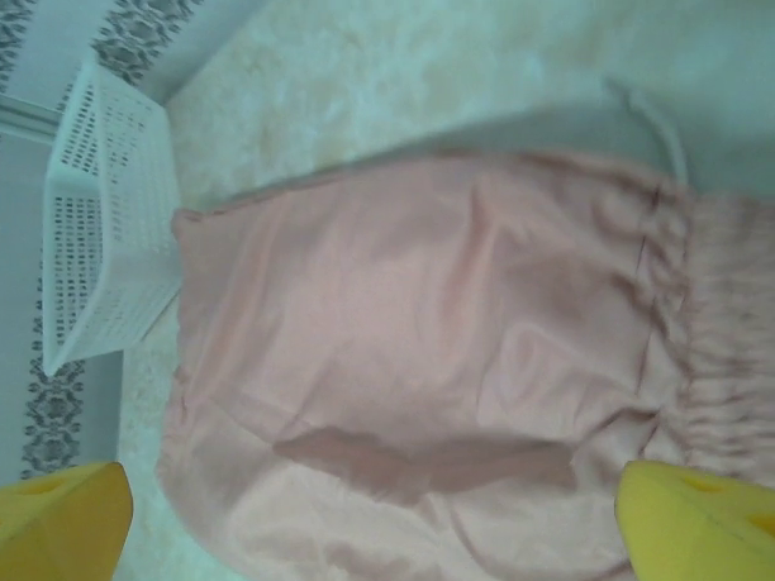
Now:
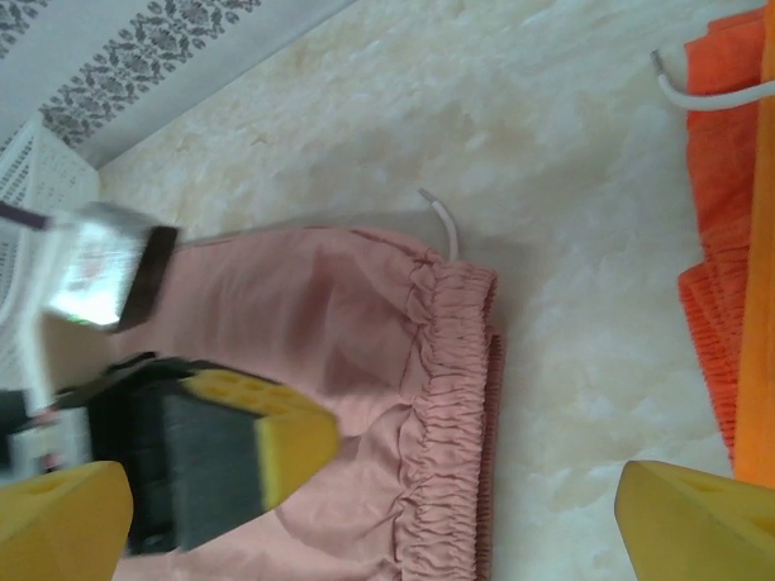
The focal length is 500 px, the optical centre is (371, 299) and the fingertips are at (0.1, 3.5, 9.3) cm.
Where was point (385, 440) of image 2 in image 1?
[619, 462]
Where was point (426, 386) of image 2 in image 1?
[683, 391]
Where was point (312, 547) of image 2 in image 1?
out of view
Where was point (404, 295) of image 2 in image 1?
[633, 253]
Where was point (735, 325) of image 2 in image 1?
out of view
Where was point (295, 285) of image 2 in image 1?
[446, 243]
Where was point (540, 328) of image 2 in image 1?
out of view
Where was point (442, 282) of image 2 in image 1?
[700, 230]
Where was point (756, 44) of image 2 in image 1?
out of view
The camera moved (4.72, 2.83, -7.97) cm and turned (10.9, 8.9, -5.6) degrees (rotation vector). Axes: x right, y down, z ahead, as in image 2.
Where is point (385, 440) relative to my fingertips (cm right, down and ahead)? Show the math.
Match in image 1: (619, 462)
Lens distortion: small
Corrected for the turn = (619, 462) rotated by (-10.9, -8.9, 5.6) degrees = (523, 582)
Disparity in y = 582 - 440 = 142 px
Pixels from centre = 582 - 299 = 283 px
Depth = (focal length · move down - pixels from centre · move ahead) / disparity = (500 · 2.83 - 283 · (-7.97)) / 142 = (1415 - (-2255.51)) / 142 = 3670.51 / 142 = 25.8 cm
Right of the camera = (x - centre x) · depth / focal length = (385 - 371) · 25.8 / 500 = 0.7 cm
Down from the camera = (y - centre y) · depth / focal length = (440 - 299) · 25.8 / 500 = 7.3 cm
Offset = (right, down, depth) - fingertips = (0.7, 7.3, 25.8) - (0.1, 3.5, 9.3) = (0.6, 3.8, 16.5) cm
If I closed now, would that point be between the fingertips? no
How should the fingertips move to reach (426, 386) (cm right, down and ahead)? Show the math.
Match in image 1: (683, 391)
Lens distortion: small
Corrected for the turn = (683, 391) rotated by (-10.9, -8.9, 5.6) degrees = (584, 509)
Disparity in x = 584 - 426 = 158 px
Pixels from centre = 584 - 371 = 213 px
Depth = (focal length · move right - pixels from centre · move ahead) / disparity = (500 · 4.72 - 213 · (-7.97)) / 158 = (2360 - (-1697.61)) / 158 = 4057.61 / 158 = 25.7 cm
Right of the camera = (x - centre x) · depth / focal length = (426 - 371) · 25.7 / 500 = 2.8 cm
Down from the camera = (y - centre y) · depth / focal length = (386 - 299) · 25.7 / 500 = 4.5 cm
Offset = (right, down, depth) - fingertips = (2.8, 4.5, 25.7) - (0.1, 3.5, 9.3) = (2.7, 1.0, 16.4) cm
If I closed now, would that point be between the fingertips? no
